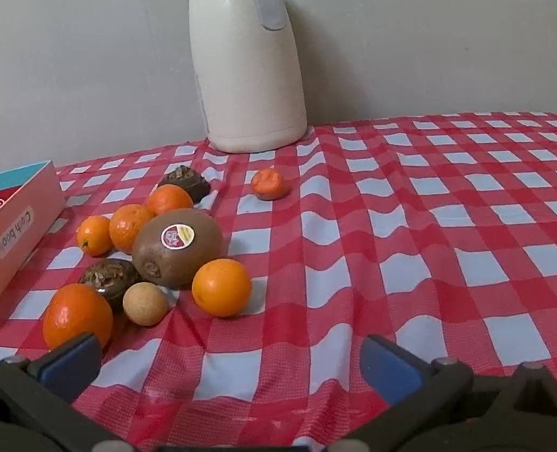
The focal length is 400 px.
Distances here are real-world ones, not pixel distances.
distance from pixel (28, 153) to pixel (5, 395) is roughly 0.654 metres
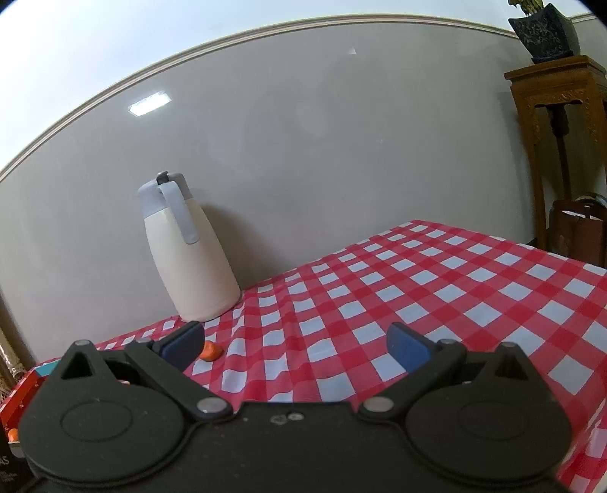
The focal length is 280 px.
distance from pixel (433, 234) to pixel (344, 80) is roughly 0.383 metres
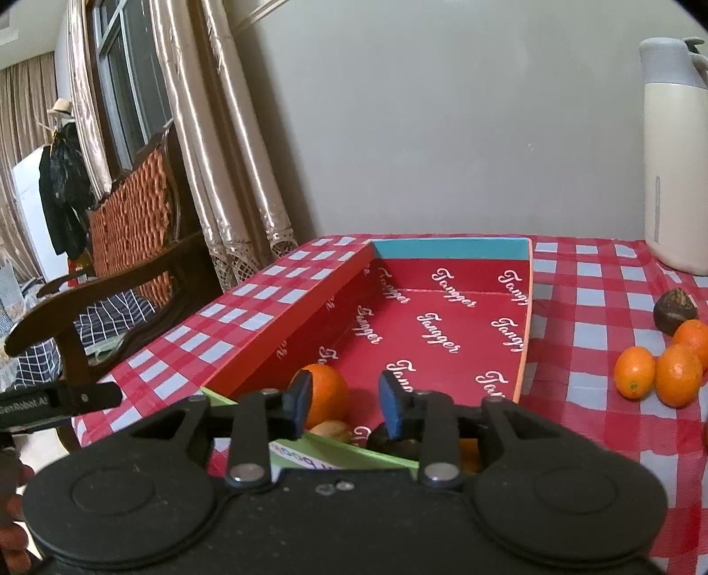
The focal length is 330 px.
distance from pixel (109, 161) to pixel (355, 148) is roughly 1.631 metres
